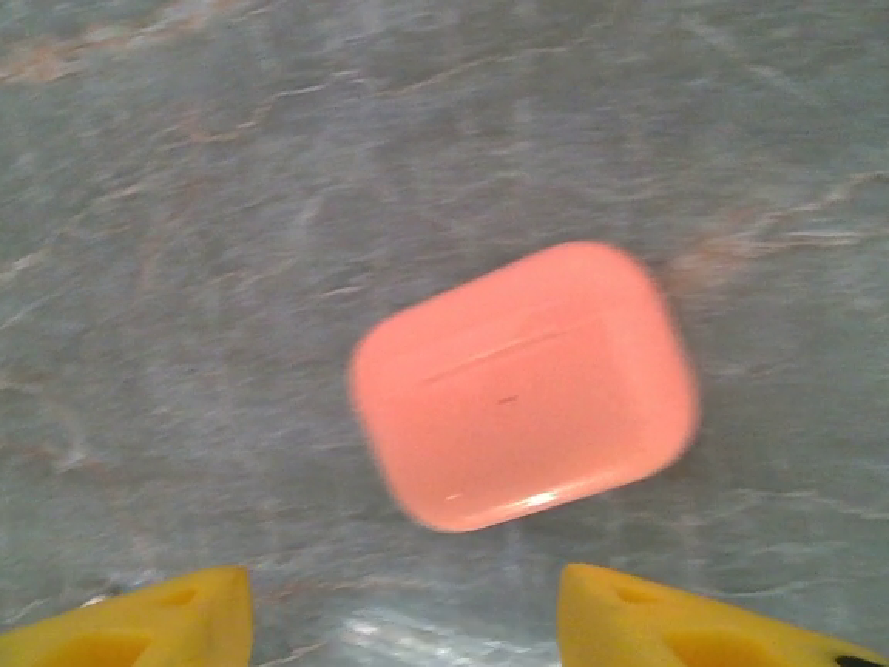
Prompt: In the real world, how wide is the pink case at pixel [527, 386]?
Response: Something like 2.4 inches.

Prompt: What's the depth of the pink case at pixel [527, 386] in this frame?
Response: Estimated at 4.1 inches.

